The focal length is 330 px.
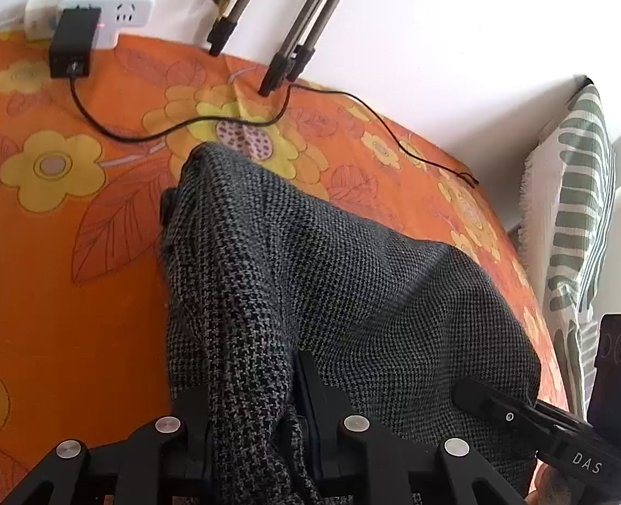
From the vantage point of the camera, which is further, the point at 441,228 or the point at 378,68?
the point at 378,68

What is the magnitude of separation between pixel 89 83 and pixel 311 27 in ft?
0.867

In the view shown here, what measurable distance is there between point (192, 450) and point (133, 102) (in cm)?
25.9

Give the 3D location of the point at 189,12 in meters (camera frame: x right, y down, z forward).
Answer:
(-0.125, -0.281, 0.290)

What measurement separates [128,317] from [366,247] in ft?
0.397

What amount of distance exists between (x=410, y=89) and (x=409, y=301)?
17.44 inches

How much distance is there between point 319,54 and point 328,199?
247 millimetres

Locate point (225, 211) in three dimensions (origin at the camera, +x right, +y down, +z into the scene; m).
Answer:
(-0.029, -0.014, 0.111)

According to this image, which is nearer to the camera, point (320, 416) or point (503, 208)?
point (320, 416)

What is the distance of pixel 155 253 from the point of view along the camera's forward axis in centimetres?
16.8

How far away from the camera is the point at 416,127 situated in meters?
0.561

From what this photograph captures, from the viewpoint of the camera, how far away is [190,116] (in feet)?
0.812

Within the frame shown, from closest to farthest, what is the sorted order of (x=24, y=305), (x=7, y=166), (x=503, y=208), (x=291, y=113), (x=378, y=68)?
(x=24, y=305), (x=7, y=166), (x=291, y=113), (x=378, y=68), (x=503, y=208)

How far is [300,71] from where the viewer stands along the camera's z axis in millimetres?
386

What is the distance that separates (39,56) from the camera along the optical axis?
0.195 m

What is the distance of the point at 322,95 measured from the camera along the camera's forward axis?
0.420 metres

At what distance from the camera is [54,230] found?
0.139 metres

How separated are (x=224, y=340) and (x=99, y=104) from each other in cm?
22.8

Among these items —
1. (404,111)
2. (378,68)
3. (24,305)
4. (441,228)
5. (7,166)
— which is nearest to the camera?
(24,305)

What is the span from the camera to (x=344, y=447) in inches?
2.78

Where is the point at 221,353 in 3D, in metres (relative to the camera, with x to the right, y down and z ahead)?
(-0.025, 0.028, 0.087)

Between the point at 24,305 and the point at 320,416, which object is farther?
the point at 24,305

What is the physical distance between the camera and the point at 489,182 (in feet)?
2.542
